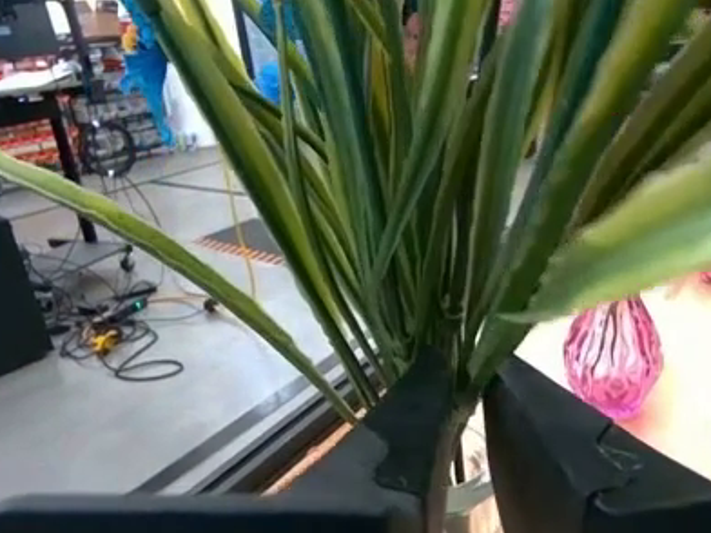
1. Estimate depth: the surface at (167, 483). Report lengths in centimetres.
164.0 centimetres.
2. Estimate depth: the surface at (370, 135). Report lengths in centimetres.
9.5 centimetres.
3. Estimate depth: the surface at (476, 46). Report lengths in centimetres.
8.1 centimetres.
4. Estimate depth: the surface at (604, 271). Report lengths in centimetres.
6.9 centimetres.
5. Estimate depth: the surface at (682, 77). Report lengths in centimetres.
6.4 centimetres.
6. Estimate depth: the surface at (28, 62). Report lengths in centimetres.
281.7 centimetres.
